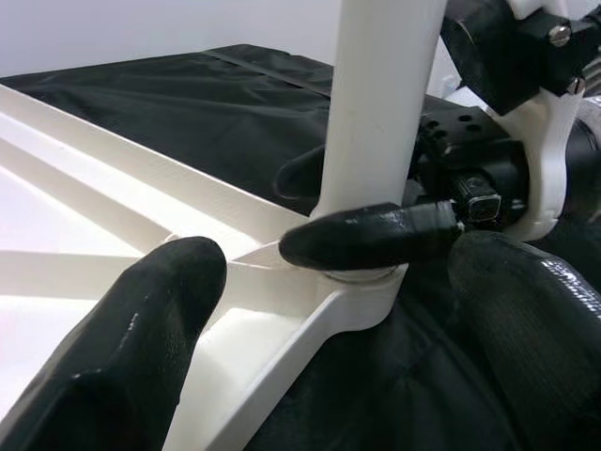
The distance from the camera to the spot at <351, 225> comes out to 126mm.
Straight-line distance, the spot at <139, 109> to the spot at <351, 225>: 318mm.
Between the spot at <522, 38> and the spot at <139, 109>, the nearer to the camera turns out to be the spot at <522, 38>.
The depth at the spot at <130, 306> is 63mm.
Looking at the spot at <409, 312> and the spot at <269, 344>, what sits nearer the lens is the spot at <269, 344>.
